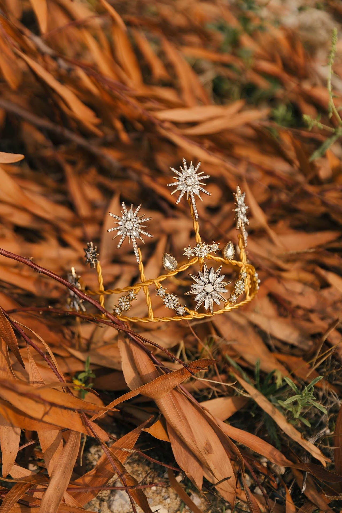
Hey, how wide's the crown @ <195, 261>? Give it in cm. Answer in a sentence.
In reality, the crown @ <195, 261> is 14.2 cm wide.

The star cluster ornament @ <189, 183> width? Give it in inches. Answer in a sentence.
The span of the star cluster ornament @ <189, 183> from edge to edge is 1.4 in.

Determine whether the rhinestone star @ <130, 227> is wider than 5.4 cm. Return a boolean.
false

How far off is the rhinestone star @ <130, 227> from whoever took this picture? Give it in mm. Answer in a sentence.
The z-distance from the camera to the rhinestone star @ <130, 227> is 394 mm.

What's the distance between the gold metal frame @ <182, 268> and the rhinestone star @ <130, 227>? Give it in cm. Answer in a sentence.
Going straight from the gold metal frame @ <182, 268> to the rhinestone star @ <130, 227> covers 5.4 cm.

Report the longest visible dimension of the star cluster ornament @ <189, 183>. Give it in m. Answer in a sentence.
The estimate for the length of the star cluster ornament @ <189, 183> is 0.050 m.

